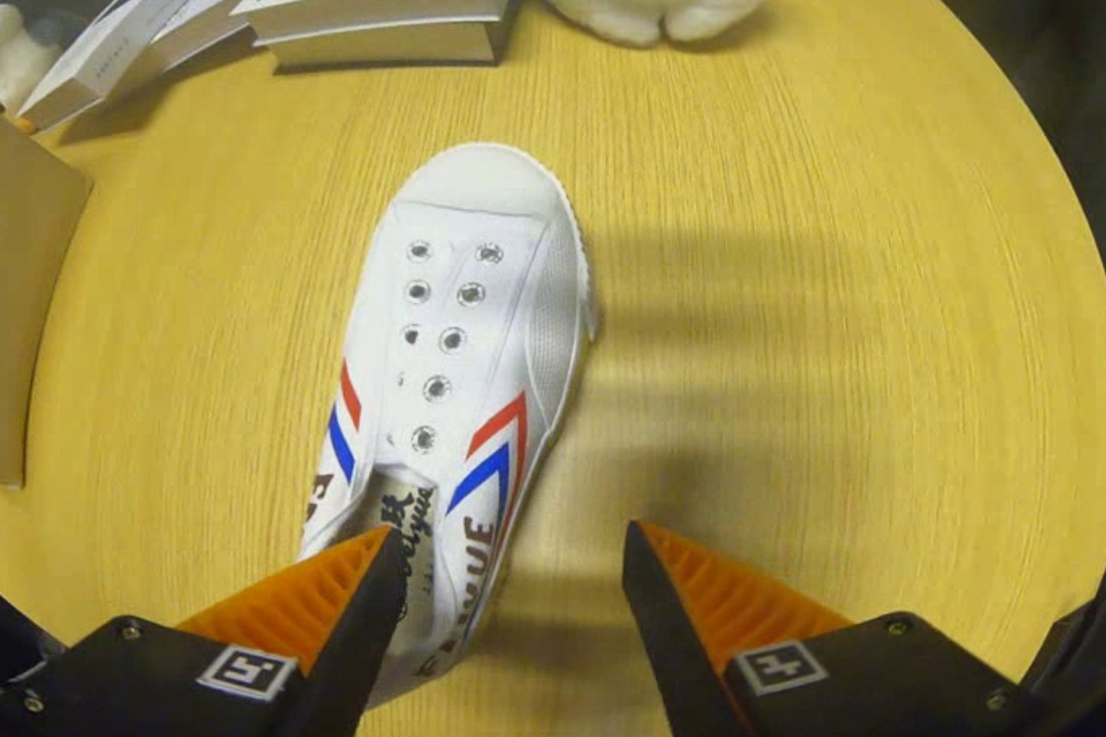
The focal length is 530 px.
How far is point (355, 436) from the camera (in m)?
0.168
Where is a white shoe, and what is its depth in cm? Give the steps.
Location: (452, 370)
Opposite edges: (335, 392), (545, 460)
Size in pixels = √((545 - 335)² + (460 - 392)²) = 221 px
Actual size ≈ 7.7 cm
Depth = focal length · actual size / size in pixels = 530 · 7.7 / 221 = 18.5 cm
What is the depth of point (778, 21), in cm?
27.0
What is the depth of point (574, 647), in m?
0.176
